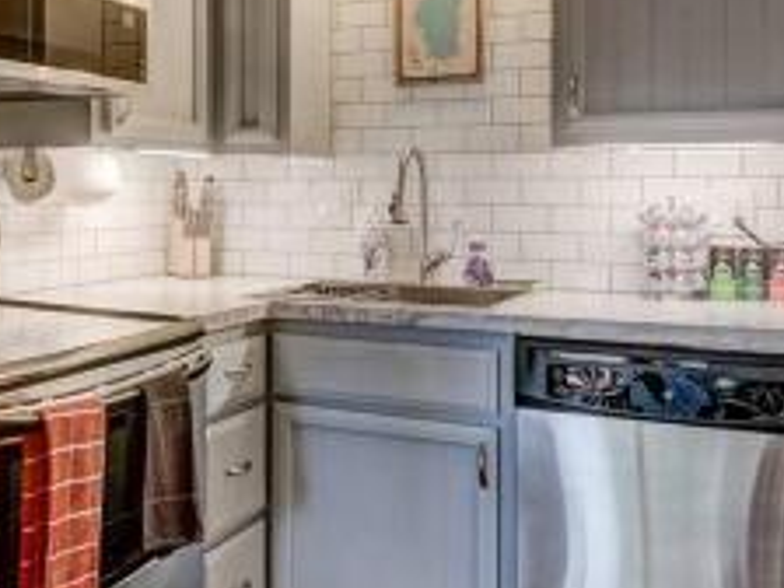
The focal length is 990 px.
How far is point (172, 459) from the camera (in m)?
2.145
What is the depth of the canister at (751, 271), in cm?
268.0
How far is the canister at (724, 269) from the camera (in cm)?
269.9
